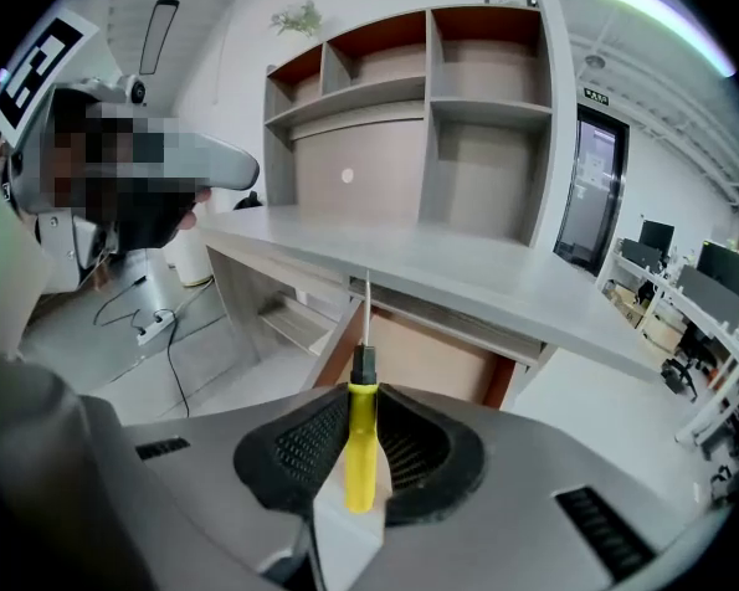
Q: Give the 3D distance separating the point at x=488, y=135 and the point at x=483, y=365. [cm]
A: 52.7 centimetres
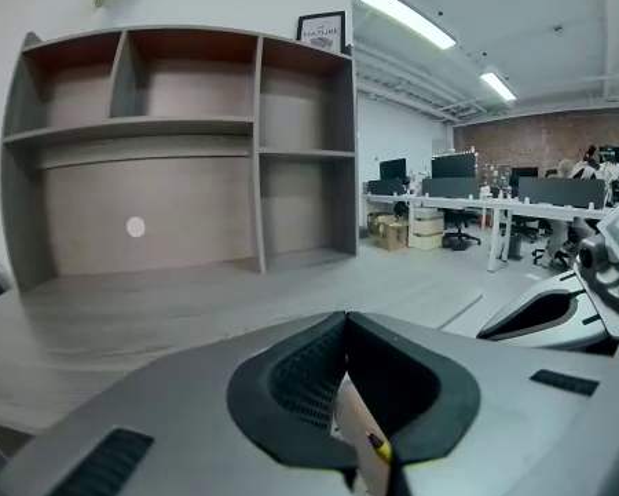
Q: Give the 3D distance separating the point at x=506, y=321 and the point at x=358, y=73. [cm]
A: 400.2 centimetres
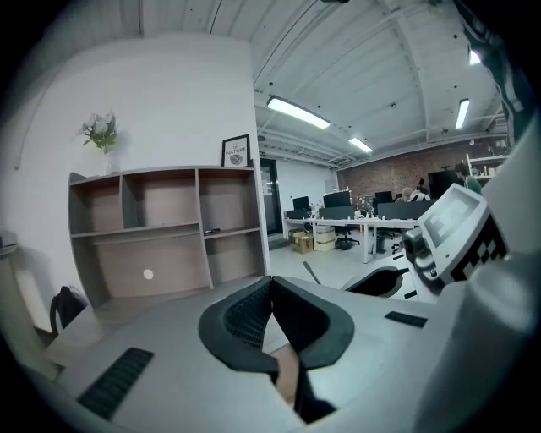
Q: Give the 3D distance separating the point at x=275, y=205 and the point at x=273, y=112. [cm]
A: 254.3 centimetres
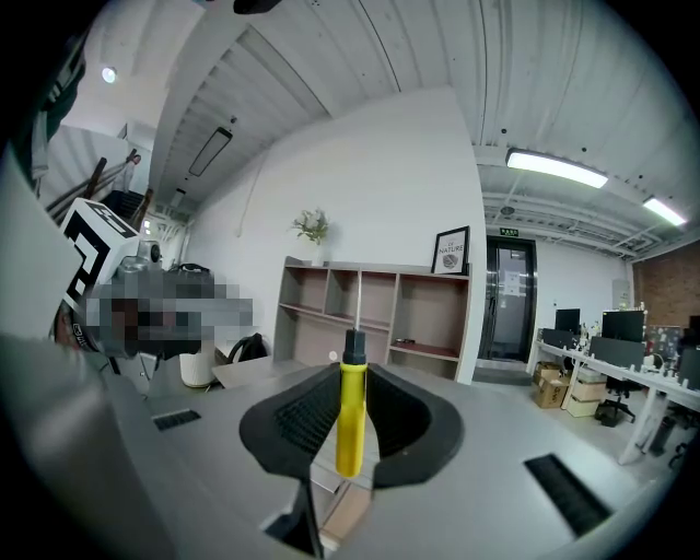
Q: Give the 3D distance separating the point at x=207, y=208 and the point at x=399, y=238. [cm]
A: 367.7 centimetres
